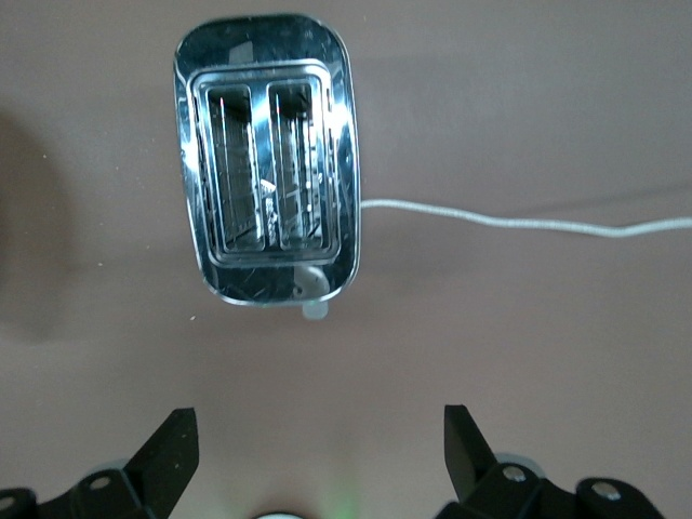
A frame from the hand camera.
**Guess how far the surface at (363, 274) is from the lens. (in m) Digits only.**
0.562

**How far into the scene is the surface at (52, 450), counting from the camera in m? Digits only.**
0.636

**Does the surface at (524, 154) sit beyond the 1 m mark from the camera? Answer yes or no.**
No

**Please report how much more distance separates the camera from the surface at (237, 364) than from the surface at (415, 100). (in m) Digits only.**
0.084

